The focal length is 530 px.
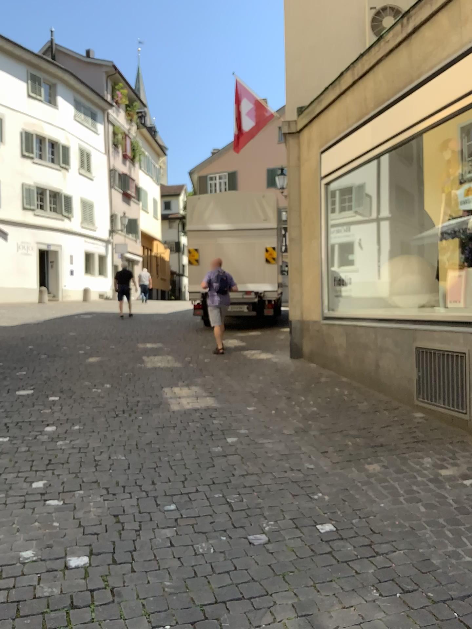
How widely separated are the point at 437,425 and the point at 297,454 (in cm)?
150

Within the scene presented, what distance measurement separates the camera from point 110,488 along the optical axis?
135 inches

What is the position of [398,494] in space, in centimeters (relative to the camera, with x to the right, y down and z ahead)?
(105, 118, 343)

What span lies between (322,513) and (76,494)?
154 cm

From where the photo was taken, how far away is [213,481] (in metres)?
3.59

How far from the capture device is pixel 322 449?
4.22 metres

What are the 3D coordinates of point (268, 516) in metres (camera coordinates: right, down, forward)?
(0.18, 1.20, 3.11)

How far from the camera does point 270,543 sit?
2812 millimetres

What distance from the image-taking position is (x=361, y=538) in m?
2.87

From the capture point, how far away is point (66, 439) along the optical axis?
4.39 meters

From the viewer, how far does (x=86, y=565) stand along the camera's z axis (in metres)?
2.54

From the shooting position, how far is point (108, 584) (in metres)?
2.39

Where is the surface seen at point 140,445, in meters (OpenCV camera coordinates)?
(-0.79, 1.08, 4.32)

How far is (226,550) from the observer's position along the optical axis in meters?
2.73
